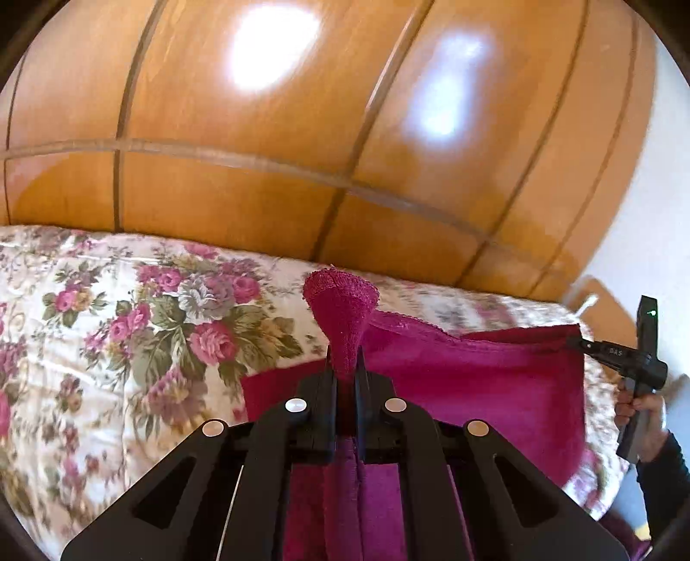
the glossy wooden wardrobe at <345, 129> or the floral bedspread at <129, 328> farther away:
the glossy wooden wardrobe
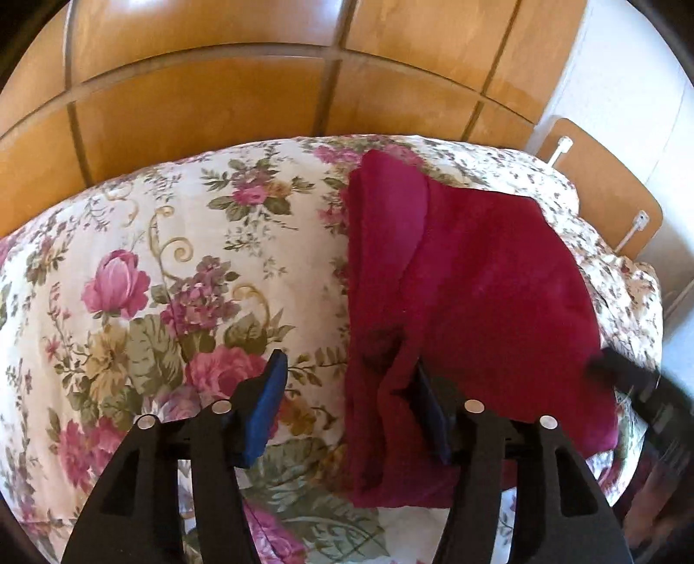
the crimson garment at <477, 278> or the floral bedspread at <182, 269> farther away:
the floral bedspread
